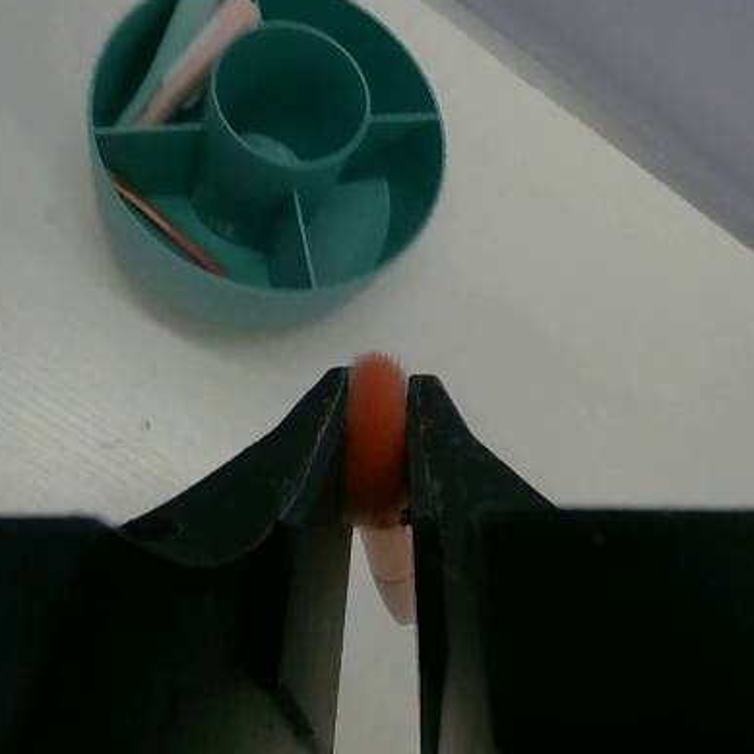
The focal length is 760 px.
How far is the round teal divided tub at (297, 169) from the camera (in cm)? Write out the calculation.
True size ≈ 14.5 cm
Edge pixels: (90, 128), (442, 174)
Size in pixels = √((442 − 90)² + (174 − 128)²) = 355 px
Depth = focal length × true size / size in pixels = 760 × 14.5 / 355 = 31.0 cm
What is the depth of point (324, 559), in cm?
9.7
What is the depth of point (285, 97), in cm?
34.4
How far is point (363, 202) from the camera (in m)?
0.391
